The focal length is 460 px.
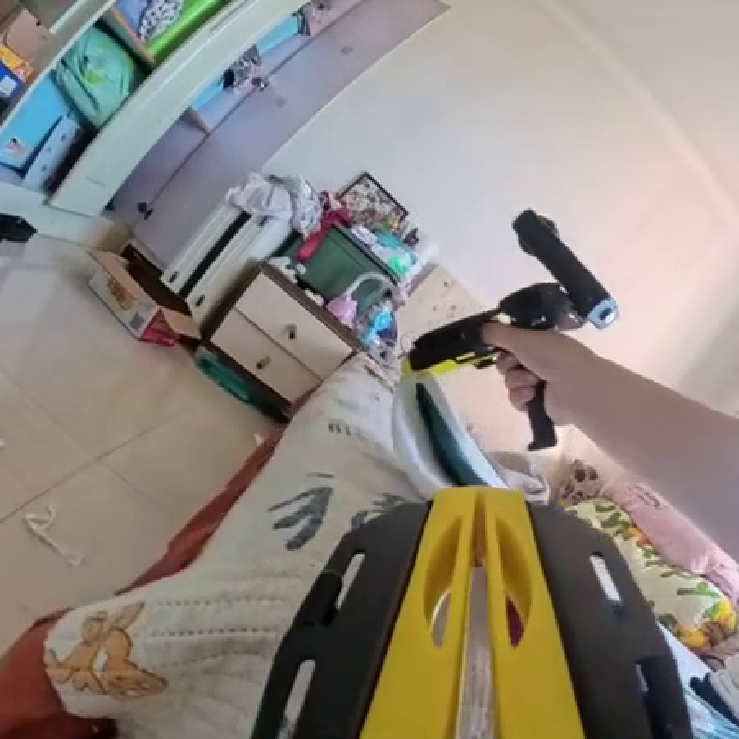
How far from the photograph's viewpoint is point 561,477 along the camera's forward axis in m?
2.766

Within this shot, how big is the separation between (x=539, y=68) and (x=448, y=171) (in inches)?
37.54

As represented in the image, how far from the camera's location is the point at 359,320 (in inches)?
92.79

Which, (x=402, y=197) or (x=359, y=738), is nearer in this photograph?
(x=359, y=738)

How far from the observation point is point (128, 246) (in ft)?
9.039

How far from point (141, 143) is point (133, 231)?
30.09 inches

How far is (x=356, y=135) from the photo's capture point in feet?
8.422

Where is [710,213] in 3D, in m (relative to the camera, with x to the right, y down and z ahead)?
(2.332, -1.274, 2.649)

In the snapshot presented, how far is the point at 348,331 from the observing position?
223.3 centimetres

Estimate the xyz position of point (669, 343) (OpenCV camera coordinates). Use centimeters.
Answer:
(206.5, -27.4, 277.3)

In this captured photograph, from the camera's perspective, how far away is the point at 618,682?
53 mm

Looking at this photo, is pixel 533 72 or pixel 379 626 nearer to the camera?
pixel 379 626

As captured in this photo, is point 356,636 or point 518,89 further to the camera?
point 518,89

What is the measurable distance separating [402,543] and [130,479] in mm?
1208

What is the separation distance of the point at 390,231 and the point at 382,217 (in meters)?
0.123

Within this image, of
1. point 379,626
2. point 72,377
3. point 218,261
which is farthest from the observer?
point 218,261

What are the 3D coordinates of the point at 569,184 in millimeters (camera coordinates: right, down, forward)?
(1178, -1220, 2631)

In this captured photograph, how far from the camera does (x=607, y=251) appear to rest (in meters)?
2.692

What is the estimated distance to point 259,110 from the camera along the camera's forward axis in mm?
2560

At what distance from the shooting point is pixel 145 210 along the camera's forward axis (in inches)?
107.21

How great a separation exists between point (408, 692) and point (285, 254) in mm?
2433

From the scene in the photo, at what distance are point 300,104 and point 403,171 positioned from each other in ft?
2.411

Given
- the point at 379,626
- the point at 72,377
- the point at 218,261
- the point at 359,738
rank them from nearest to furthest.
the point at 359,738 → the point at 379,626 → the point at 72,377 → the point at 218,261
